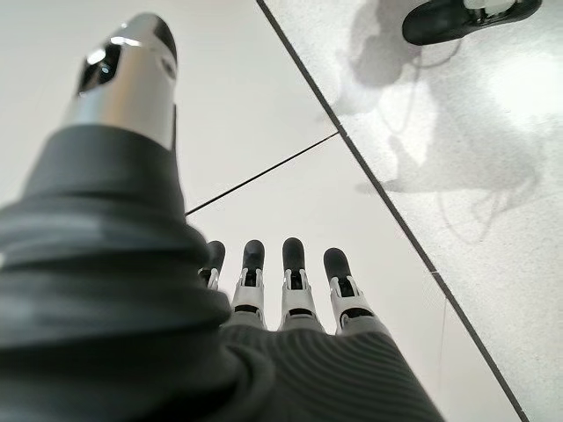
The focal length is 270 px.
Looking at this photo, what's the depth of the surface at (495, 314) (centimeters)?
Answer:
53.2 cm, roughly.
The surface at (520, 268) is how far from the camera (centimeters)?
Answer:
Roughly 49.9 cm from the viewpoint.
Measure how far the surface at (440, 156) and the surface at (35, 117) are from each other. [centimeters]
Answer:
Roughly 58.8 cm.
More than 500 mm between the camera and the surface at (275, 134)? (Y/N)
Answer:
N.
